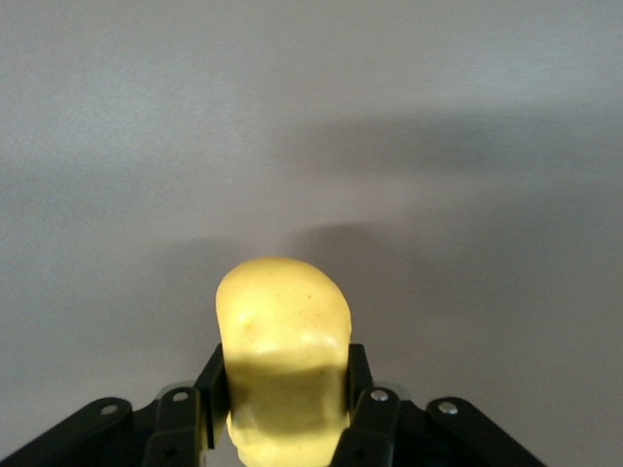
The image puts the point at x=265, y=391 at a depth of 13.2 cm.
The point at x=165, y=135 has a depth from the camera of 19.9 cm.
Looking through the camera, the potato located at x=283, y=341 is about 13.0 cm away.
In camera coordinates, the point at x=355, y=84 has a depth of 19.3 cm.
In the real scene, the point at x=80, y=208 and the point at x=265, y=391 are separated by 15.3 cm, point to point.
